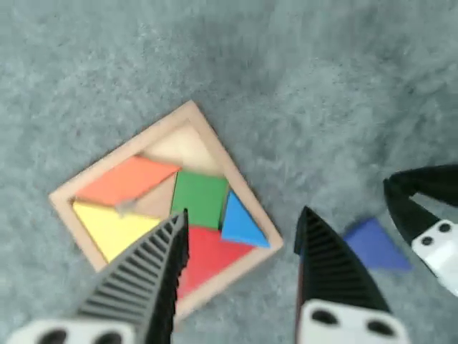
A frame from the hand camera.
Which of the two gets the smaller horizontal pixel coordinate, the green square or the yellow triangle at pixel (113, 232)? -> The yellow triangle
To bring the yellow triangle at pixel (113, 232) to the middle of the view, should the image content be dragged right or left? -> Right
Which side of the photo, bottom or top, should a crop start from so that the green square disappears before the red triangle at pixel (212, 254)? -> Top
